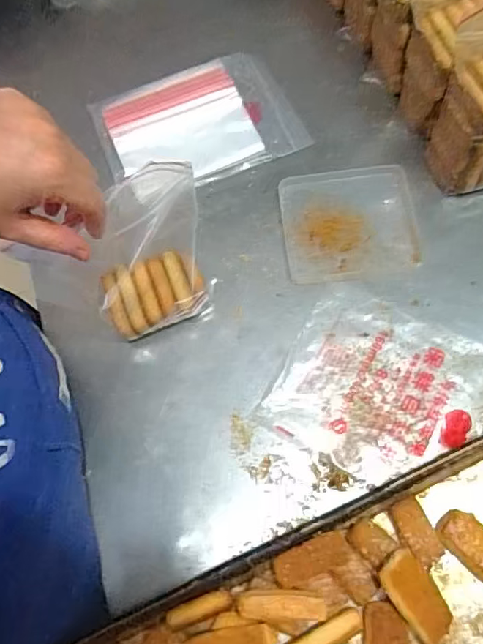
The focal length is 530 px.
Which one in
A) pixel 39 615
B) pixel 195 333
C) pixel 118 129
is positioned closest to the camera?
pixel 39 615

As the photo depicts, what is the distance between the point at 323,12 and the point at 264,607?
0.720m

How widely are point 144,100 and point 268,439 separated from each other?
430 mm

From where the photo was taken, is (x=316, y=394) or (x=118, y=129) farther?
(x=118, y=129)

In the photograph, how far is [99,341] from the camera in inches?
22.31

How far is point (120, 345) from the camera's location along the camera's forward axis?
56.5 centimetres

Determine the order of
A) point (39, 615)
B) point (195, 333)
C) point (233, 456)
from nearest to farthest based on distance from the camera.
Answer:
point (39, 615) < point (233, 456) < point (195, 333)

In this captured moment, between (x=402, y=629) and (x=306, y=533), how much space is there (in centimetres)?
11.0

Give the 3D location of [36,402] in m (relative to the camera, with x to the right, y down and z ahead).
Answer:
(-0.154, 0.061, 0.409)

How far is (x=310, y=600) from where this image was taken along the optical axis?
436 millimetres

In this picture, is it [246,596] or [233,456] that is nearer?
[246,596]

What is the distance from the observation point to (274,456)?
1.670 feet

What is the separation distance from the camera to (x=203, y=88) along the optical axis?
0.642m

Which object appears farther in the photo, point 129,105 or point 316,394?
point 129,105

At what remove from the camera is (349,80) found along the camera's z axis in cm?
66.8

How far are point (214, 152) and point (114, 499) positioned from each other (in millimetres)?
398

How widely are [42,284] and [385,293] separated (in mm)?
354

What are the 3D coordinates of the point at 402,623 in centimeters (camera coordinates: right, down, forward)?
(13.4, 25.0, 43.5)

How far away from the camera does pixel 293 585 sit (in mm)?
443

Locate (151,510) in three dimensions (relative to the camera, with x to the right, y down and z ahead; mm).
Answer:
(-85, 178, 506)

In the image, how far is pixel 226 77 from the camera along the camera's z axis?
643 millimetres

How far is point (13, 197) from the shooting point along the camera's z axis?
0.330 meters

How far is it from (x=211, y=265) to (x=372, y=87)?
31.1 centimetres
